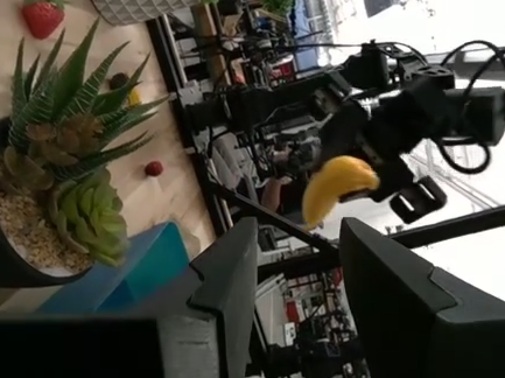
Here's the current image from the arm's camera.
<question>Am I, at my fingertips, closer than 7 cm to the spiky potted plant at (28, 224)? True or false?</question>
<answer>false</answer>
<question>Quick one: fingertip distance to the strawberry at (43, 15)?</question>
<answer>34.8 cm</answer>
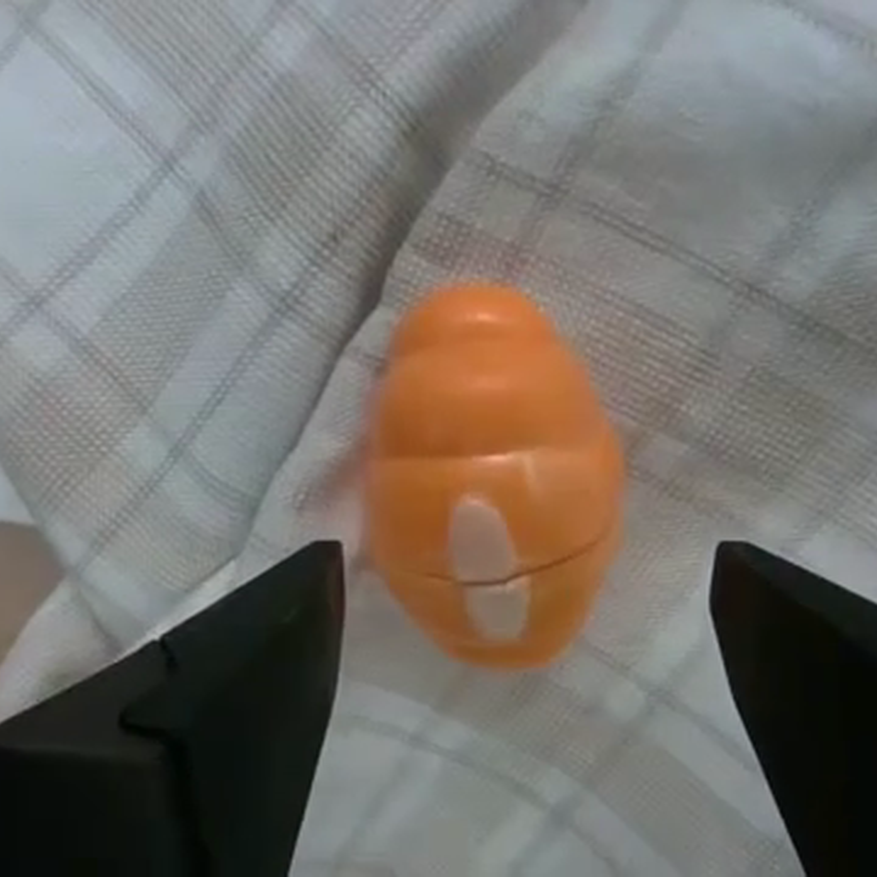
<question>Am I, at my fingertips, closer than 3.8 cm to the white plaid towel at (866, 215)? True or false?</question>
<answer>false</answer>
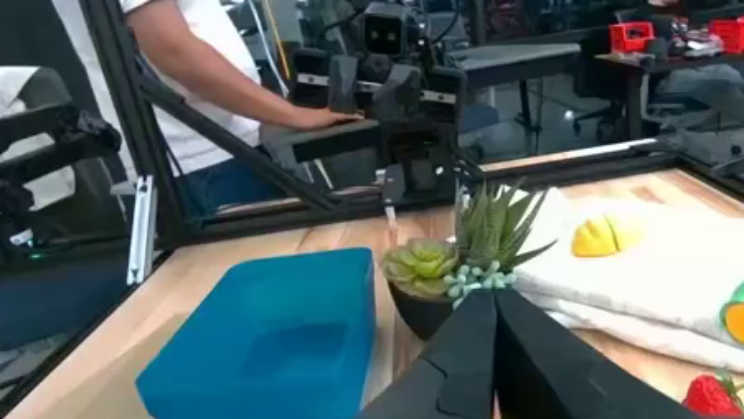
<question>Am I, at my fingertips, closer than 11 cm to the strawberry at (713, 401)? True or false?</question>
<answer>false</answer>
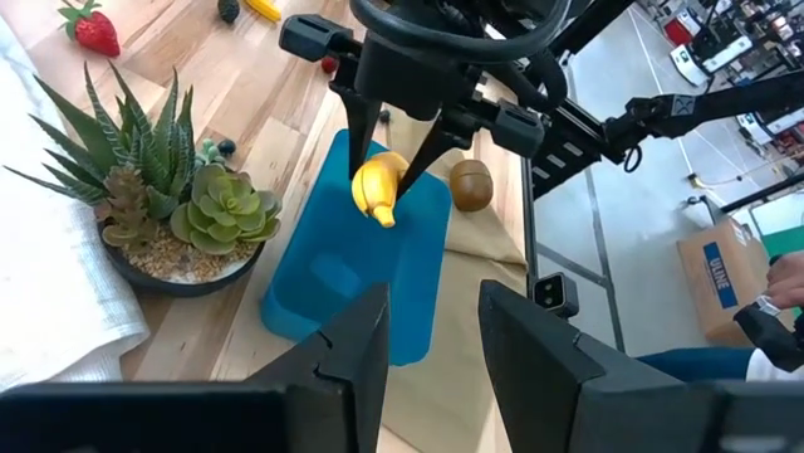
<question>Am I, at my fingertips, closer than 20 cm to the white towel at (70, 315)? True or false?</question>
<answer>false</answer>
